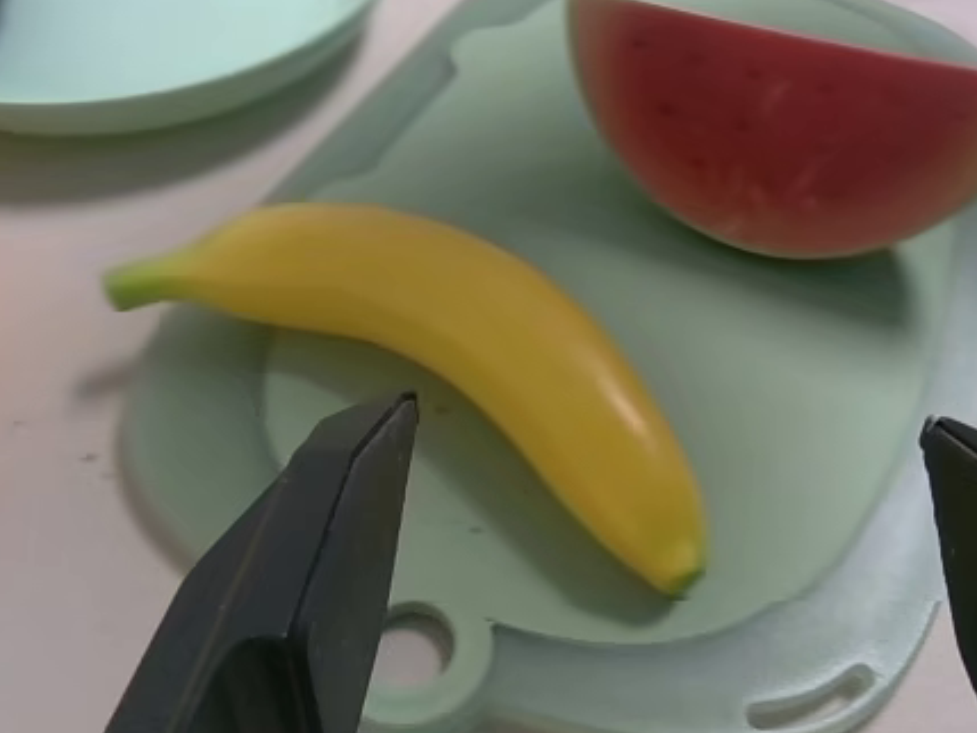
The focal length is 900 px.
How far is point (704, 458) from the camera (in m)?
0.223
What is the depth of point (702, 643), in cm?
19.3
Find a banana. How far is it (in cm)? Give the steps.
Location: (406, 283)
Edges: (215, 230), (696, 480)
Apparent size = sqrt((696 - 215)^2 + (480 - 230)^2) = 542 px
True size: about 13.3 cm
Depth = focal length * true size / apparent size = 900 * 13.3 / 542 = 22.1 cm
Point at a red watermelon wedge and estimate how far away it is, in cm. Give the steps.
Location: (802, 146)
Edges: (774, 253), (818, 39)
Apparent size = sqrt((818 - 774)^2 + (253 - 39)^2) = 218 px
True size: about 5.9 cm
Depth = focal length * true size / apparent size = 900 * 5.9 / 218 = 24.4 cm
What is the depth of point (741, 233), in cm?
25.8
